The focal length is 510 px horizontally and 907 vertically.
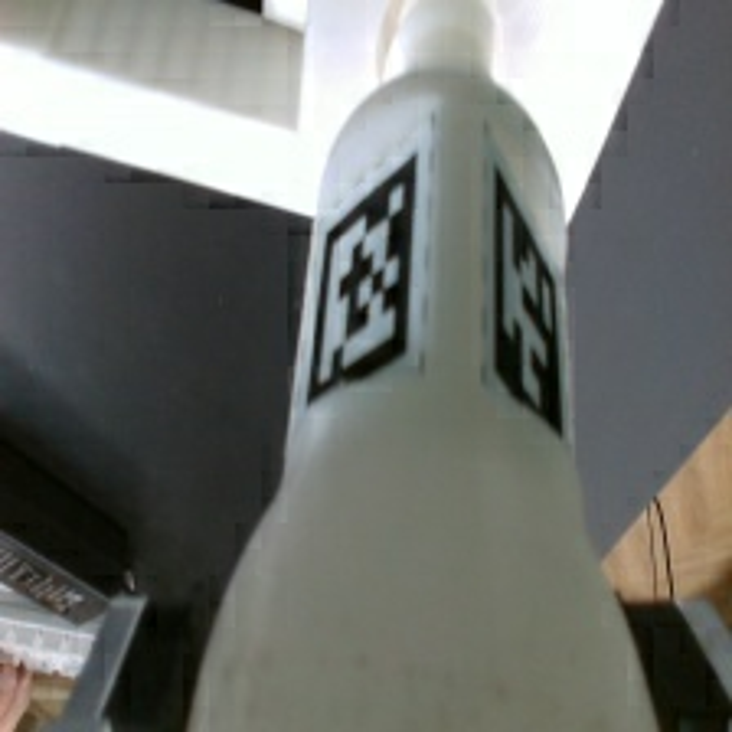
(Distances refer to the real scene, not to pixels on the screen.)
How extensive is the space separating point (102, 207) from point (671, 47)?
229 millimetres

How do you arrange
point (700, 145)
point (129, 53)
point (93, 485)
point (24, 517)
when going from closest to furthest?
point (129, 53), point (700, 145), point (24, 517), point (93, 485)

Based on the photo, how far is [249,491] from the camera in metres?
0.348

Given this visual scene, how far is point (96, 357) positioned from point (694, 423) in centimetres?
33.1

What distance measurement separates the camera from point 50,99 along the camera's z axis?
0.536 feet

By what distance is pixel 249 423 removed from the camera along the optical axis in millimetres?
307

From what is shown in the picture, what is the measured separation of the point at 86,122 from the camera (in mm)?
167

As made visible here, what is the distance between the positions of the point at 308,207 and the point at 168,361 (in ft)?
0.448

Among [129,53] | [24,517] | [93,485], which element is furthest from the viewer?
[93,485]

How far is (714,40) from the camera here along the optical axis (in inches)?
7.09

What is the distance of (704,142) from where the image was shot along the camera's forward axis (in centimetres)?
20.1

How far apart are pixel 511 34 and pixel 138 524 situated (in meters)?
0.332

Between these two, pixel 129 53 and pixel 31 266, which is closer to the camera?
pixel 129 53

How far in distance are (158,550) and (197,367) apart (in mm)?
155

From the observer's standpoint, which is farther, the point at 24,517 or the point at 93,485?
the point at 93,485

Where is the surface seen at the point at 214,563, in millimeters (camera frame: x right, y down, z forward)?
(-123, 90, 405)

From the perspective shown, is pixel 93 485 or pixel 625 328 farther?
pixel 93 485

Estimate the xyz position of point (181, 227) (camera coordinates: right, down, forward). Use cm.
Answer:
(-8.5, -3.4, 23.2)

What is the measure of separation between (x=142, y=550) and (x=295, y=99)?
0.989 feet

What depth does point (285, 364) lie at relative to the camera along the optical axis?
0.277m

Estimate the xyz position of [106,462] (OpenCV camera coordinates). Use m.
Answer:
(-0.171, 0.037, 0.335)

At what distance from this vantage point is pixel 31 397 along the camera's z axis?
0.301 metres

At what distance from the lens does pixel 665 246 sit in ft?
0.747
